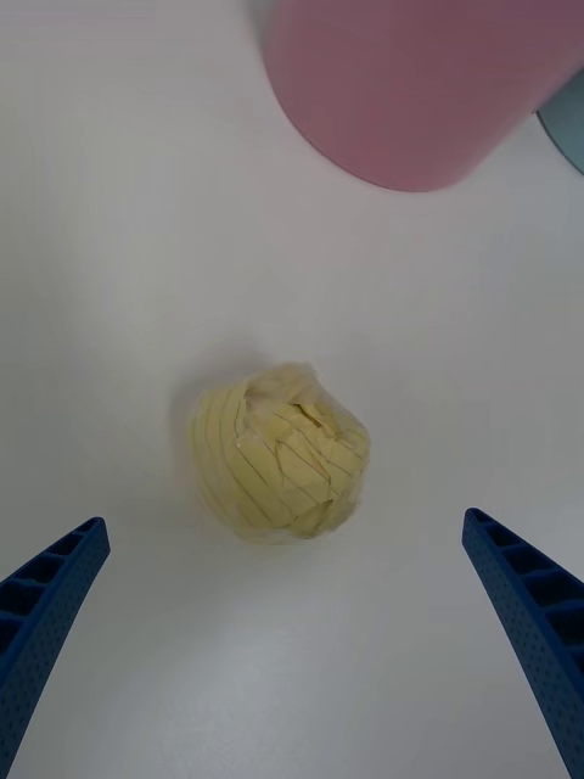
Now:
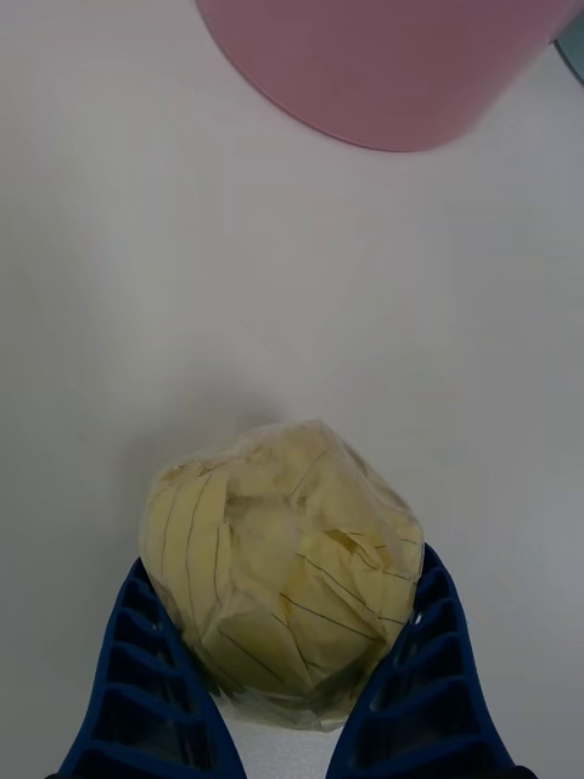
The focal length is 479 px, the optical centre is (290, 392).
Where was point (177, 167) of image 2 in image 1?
[248, 193]
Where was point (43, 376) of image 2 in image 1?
[155, 328]
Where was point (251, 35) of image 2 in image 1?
[307, 105]
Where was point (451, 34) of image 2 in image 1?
[446, 119]
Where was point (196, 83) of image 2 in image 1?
[264, 133]
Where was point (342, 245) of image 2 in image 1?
[361, 256]
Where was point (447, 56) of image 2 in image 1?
[443, 132]
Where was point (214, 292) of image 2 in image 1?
[269, 282]
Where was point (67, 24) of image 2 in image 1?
[179, 89]
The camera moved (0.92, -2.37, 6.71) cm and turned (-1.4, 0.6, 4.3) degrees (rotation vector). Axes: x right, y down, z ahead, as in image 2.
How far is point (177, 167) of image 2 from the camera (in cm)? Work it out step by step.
Same point in image 1: (248, 193)
Lens distortion: small
With the camera's turn undone = (248, 193) rotated by (1.4, -0.6, -4.3) degrees = (227, 183)
Parallax in x = 227 - 177 = 50 px
Pixels from centre = 227 - 290 = -63 px
Depth = (focal length * move right - pixels from centre * move ahead) / parallax = (479 * 0.92 - (-63) * 6.71) / 50 = (440.68 - (-422.73)) / 50 = 863.41 / 50 = 17.3 cm
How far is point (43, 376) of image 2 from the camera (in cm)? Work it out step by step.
Same point in image 1: (155, 328)
Lens distortion: small
With the camera's turn undone = (155, 328) rotated by (1.4, -0.6, -4.3) degrees = (144, 326)
Parallax in x = 144 - 43 = 101 px
Pixels from centre = 144 - 290 = -146 px
Depth = (focal length * move right - pixels from centre * move ahead) / parallax = (479 * 0.92 - (-146) * 6.71) / 101 = (440.68 - (-979.66)) / 101 = 1420.34 / 101 = 14.1 cm
